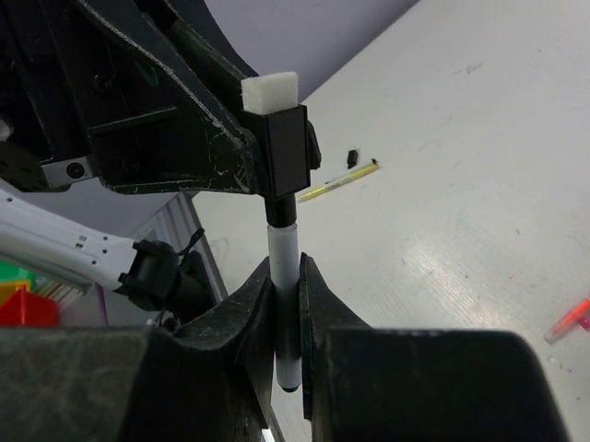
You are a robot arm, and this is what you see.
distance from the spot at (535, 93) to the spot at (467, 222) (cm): 21
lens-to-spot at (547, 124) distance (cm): 45
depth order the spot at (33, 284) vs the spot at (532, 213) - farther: spot at (33, 284)
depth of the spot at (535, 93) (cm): 48
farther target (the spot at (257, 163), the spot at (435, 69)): spot at (435, 69)
